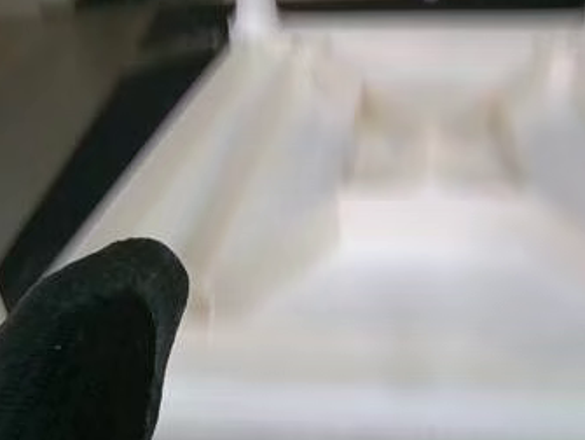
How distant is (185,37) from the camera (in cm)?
69.7

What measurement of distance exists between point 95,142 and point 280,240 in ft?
0.649

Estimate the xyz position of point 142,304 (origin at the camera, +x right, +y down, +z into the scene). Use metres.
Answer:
(-0.018, 0.010, 0.088)

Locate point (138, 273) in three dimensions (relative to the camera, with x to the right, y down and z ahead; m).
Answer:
(-0.019, 0.007, 0.091)

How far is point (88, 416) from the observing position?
74 mm

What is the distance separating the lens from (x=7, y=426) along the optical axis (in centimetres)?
6.6

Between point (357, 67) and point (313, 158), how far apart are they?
164 mm

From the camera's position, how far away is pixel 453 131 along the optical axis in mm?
486

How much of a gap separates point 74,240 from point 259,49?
279 millimetres

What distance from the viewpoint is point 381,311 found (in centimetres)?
33.4

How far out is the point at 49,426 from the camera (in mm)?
69

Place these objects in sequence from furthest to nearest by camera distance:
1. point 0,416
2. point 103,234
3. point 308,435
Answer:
point 103,234, point 308,435, point 0,416

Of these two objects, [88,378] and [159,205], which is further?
[159,205]

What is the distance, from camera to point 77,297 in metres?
0.081

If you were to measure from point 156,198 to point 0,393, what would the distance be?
31.4 cm

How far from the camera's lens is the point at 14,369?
0.071 meters

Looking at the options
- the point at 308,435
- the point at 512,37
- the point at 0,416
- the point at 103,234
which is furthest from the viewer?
the point at 512,37

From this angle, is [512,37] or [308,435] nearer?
[308,435]

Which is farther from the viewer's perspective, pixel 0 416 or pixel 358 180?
pixel 358 180

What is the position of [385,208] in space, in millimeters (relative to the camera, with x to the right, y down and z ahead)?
(47, -6, 360)

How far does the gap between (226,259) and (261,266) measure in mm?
19

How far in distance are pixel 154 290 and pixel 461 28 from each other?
1.708 feet

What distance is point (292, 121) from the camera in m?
0.506
